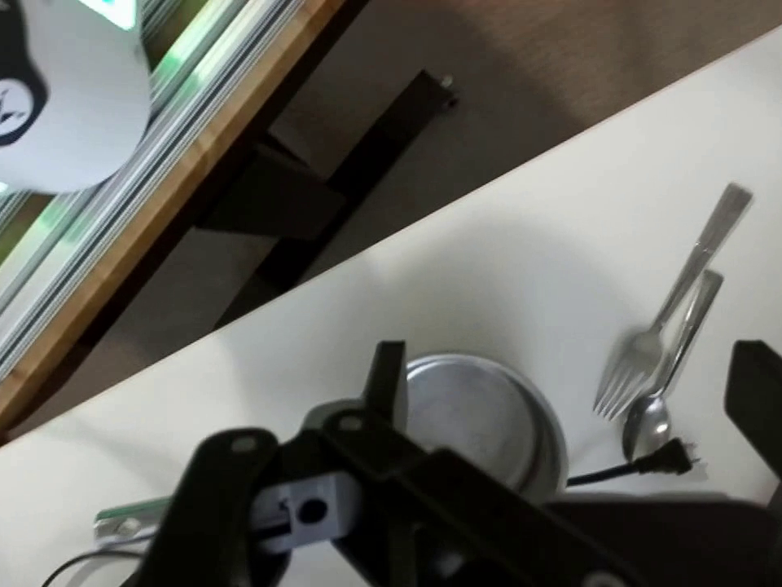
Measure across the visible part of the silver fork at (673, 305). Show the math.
Physical size ≈ 20.7 cm
Edge pixels: (601, 416), (748, 190)
Size in pixels = sqrt((748 - 601)^2 + (416 - 190)^2) = 270 px
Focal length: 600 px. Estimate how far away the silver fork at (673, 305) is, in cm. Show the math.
Depth = focal length * physical size / size in pixels = 600 * 20.7 / 270 = 46.0 cm
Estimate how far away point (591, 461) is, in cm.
47.8
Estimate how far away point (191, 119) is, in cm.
45.7
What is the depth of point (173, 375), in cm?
48.4
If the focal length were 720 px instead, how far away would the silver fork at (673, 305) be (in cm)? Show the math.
Depth = focal length * physical size / size in pixels = 720 * 20.7 / 270 = 55.2 cm
